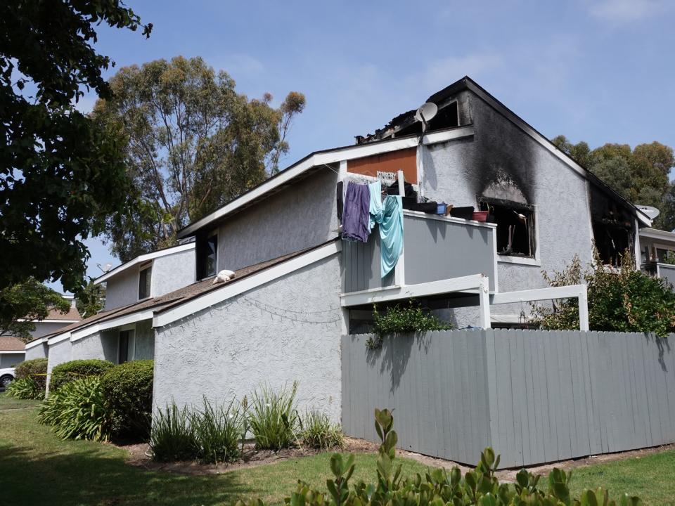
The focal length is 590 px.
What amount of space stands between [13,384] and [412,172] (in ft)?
67.2

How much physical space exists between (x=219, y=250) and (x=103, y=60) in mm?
11161

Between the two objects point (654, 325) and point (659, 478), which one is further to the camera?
point (654, 325)

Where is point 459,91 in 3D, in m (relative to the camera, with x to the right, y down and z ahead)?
(3.18, -4.21, 15.45)

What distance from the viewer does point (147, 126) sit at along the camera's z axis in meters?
32.6

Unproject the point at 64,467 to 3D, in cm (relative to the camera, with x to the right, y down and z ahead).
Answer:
(-456, 359, 990)

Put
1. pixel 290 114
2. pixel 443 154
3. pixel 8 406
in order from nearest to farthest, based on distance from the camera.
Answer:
pixel 443 154 → pixel 8 406 → pixel 290 114

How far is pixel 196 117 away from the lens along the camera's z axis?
33219 millimetres

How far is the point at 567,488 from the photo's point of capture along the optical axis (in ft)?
9.19

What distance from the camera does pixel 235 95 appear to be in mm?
33594

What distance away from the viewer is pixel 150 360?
1257 centimetres

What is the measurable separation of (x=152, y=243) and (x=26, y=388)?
13.7 m

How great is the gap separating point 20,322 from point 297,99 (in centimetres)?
2027

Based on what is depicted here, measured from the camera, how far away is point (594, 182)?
57.8ft

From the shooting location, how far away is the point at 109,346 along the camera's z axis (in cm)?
2000

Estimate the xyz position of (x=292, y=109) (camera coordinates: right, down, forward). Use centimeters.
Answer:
(-282, -903, 3741)

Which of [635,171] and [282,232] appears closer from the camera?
[282,232]

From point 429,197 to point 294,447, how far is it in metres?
6.51

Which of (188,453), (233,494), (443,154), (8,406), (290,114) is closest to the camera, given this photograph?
(233,494)

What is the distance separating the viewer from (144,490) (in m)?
8.22

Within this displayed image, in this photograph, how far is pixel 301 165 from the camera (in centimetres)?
1357

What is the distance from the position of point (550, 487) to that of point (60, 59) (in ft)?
25.1
